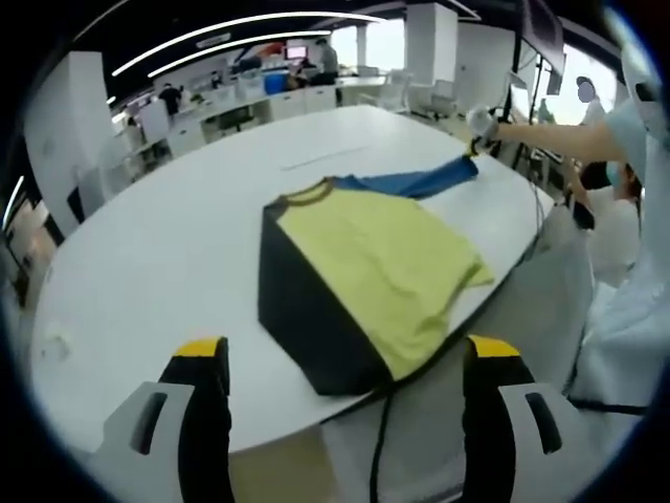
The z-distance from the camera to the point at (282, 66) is 422.2 cm.
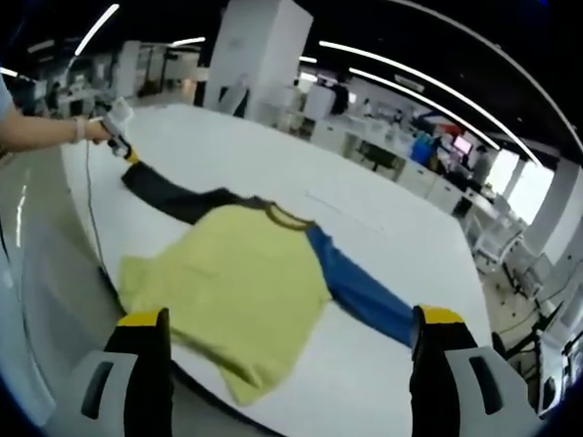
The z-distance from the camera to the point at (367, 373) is 25.4 cm.
